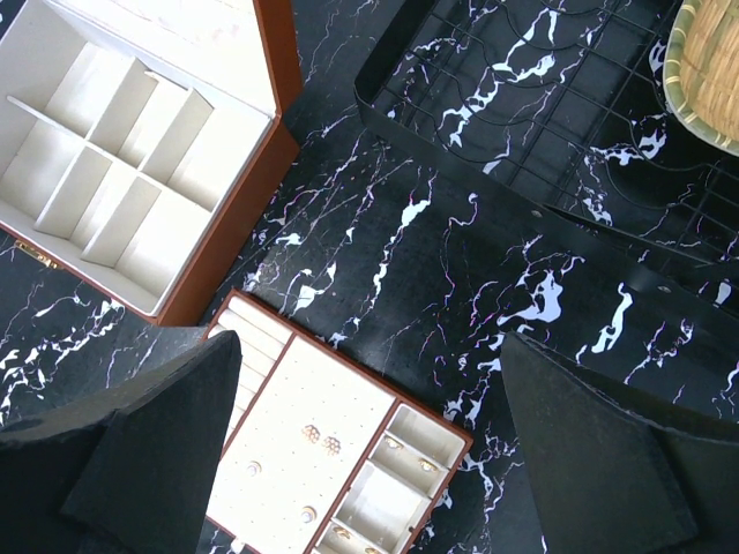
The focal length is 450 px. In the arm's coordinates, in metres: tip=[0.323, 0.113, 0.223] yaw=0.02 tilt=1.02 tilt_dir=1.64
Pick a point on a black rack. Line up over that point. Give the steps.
Black rack: at (529, 98)
Spot straight below the gripper: (393, 344)
Offset right in the image ≈ 0.115 m
Offset up in the image ≈ 0.198 m
Image right, in the arm's axes = (cos(yaw), sin(yaw)) = (cos(0.02), sin(0.02)) = (1.000, 0.020)
Image up, in the arm's axes = (-sin(yaw), cos(yaw)) = (-0.020, 1.000)
Move = offset right * image right + offset up * image up = 0.115 * (1.000, 0.020) + 0.198 * (-0.020, 1.000) = (0.111, 0.200) m
Goal = tip + move = (0.323, 0.113) + (0.111, 0.200) = (0.434, 0.313) m
Distance to move = sqrt(0.111^2 + 0.200^2) = 0.229 m
Lined up to begin with (within 0.02 m)? 0.229 >= 0.02, so no
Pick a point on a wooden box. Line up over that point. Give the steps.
Wooden box: at (147, 147)
Spot straight below the gripper: (393, 344)
Offset right in the image ≈ -0.208 m
Offset up in the image ≈ 0.170 m
Image right, in the arm's axes = (cos(yaw), sin(yaw)) = (cos(0.02), sin(0.02)) = (1.000, 0.020)
Image up, in the arm's axes = (-sin(yaw), cos(yaw)) = (-0.020, 1.000)
Move = offset right * image right + offset up * image up = -0.208 * (1.000, 0.020) + 0.170 * (-0.020, 1.000) = (-0.211, 0.166) m
Goal = tip + move = (0.323, 0.113) + (-0.211, 0.166) = (0.112, 0.279) m
Distance to move = sqrt((-0.211)^2 + 0.166^2) = 0.268 m
Lined up to begin with (within 0.02 m)? 0.268 >= 0.02, so no
